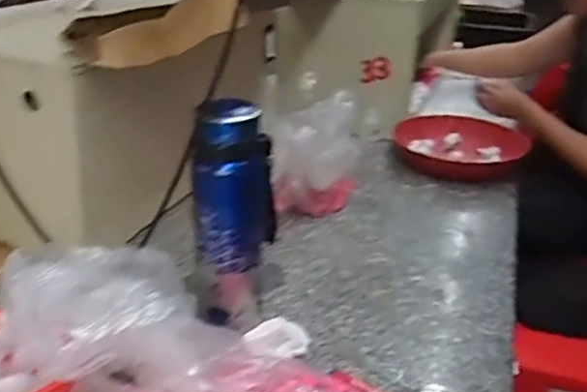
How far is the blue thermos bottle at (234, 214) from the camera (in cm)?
68.0
